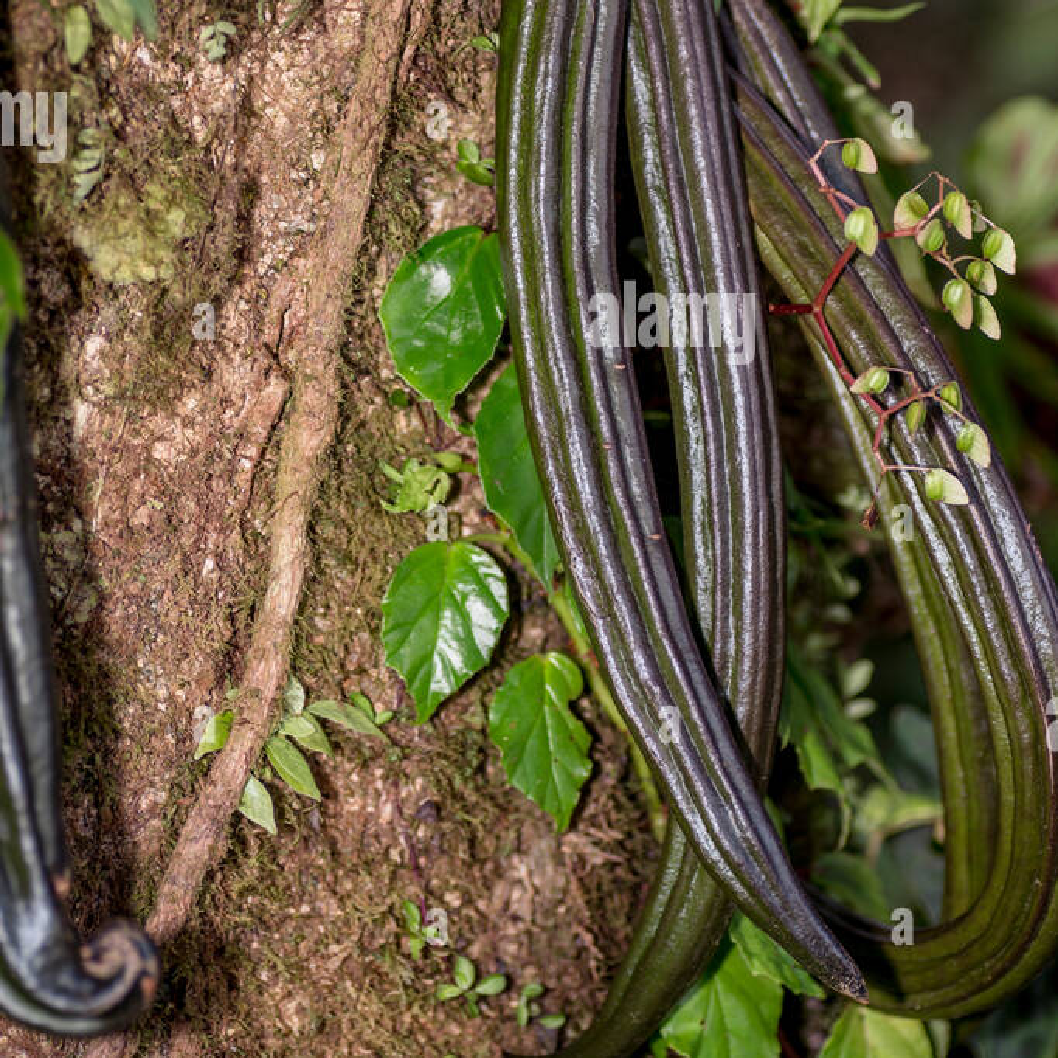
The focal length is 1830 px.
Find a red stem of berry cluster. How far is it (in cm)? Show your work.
Location: (822, 297)
Edges: (830, 141), (869, 522)
Span in pixels = √((869 - 830)² + (522 - 141)²) = 383 px
Physical span ≈ 8.8 cm
Depth = focal length × physical span / span in pixels = 1830 × 8.8 / 383 = 42.0 cm
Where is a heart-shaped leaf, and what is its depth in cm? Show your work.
Location: (514, 473)
Edges: (492, 388), (543, 582)
Span in pixels = √((543 - 492)² + (582 - 388)²) = 201 px
Physical span ≈ 4.6 cm
Depth = focal length × physical span / span in pixels = 1830 × 4.6 / 201 = 41.9 cm
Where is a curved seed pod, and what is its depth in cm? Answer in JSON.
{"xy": [703, 399], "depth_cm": 40.8}
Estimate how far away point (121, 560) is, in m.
0.423
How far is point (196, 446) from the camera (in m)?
0.428
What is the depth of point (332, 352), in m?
0.435
